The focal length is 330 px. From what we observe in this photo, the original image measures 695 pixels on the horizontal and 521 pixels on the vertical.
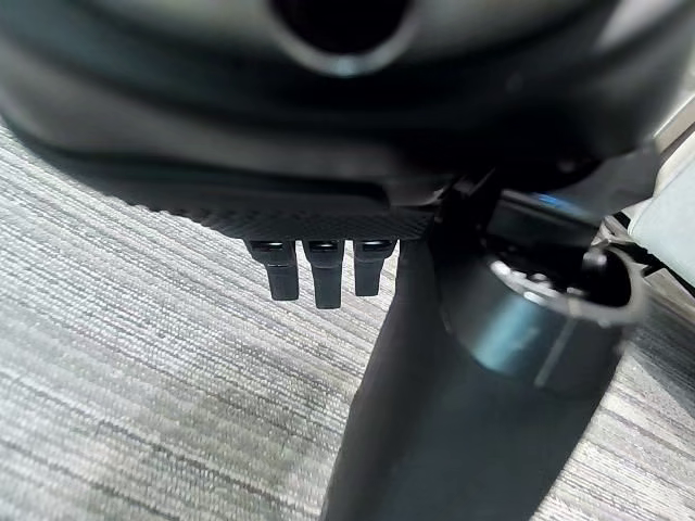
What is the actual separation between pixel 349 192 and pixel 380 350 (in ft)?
0.14

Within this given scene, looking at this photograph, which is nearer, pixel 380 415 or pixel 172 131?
pixel 172 131

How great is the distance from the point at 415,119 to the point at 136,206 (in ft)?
0.88

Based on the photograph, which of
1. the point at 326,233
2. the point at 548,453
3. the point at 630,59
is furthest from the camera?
the point at 326,233

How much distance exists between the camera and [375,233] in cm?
8.6

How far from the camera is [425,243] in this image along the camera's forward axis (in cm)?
7.2

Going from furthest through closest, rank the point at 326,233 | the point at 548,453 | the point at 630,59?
the point at 326,233, the point at 548,453, the point at 630,59

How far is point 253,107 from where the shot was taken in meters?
0.04

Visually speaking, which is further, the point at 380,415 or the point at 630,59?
the point at 380,415

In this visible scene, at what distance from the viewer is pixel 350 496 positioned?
0.08 meters

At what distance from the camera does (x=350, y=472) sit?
3.36 inches

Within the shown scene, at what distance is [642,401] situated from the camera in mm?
368

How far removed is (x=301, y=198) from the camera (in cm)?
6.2

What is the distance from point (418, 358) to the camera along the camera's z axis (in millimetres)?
65

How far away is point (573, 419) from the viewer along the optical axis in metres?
0.06

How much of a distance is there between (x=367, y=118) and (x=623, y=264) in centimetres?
5.2

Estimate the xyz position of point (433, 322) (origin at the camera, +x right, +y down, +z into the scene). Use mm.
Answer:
(14, 9, 62)

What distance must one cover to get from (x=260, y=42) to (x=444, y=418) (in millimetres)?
62

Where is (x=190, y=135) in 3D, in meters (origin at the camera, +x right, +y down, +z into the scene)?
(-0.024, -0.020, 0.047)

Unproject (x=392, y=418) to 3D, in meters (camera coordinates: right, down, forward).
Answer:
(0.007, 0.029, 0.068)

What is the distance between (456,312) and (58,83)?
6.5 cm

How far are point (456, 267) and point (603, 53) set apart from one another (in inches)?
1.38

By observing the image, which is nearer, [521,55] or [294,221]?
[521,55]
